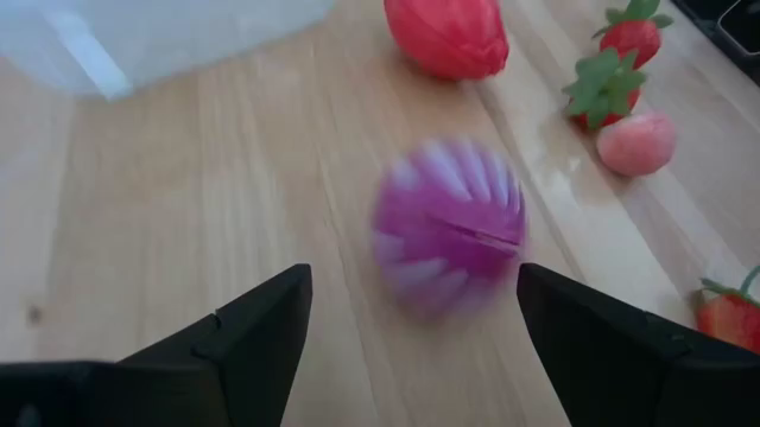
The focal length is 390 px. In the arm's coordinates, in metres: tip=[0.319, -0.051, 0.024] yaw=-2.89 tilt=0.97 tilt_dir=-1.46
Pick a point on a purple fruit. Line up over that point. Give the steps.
Purple fruit: at (449, 225)
Where the gripper would land: (393, 323)
Gap right in the image: about 0.010 m
Gap up in the image: about 0.017 m
Image right, in the arm's axes = (cos(yaw), sin(yaw)) = (cos(-2.89), sin(-2.89)) = (-0.969, -0.249)
Image up, in the arm's axes = (-sin(yaw), cos(yaw)) = (0.249, -0.969)
Move = gap right * image right + gap up * image up = 0.010 * (-0.969, -0.249) + 0.017 * (0.249, -0.969) = (-0.005, -0.019) m
New position = tip + move = (0.319, -0.051) + (-0.005, -0.019) = (0.314, -0.070) m
Length of the move = sqrt((-0.005)^2 + (-0.019)^2) = 0.01965 m
Lined up to begin with (within 0.02 m)? 0.01965 < 0.02, so yes
